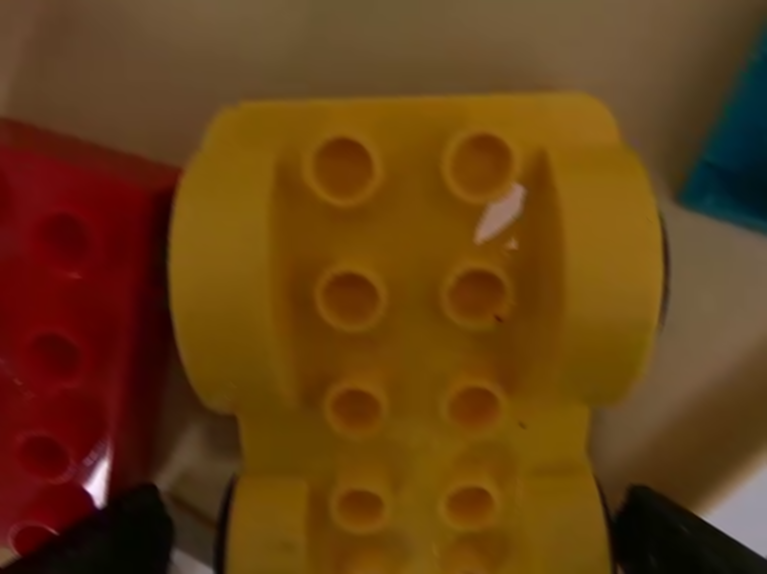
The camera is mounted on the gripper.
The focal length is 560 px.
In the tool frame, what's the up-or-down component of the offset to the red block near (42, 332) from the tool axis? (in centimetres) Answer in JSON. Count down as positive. {"down_cm": -3.8}
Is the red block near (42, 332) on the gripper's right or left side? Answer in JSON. {"answer": "left"}
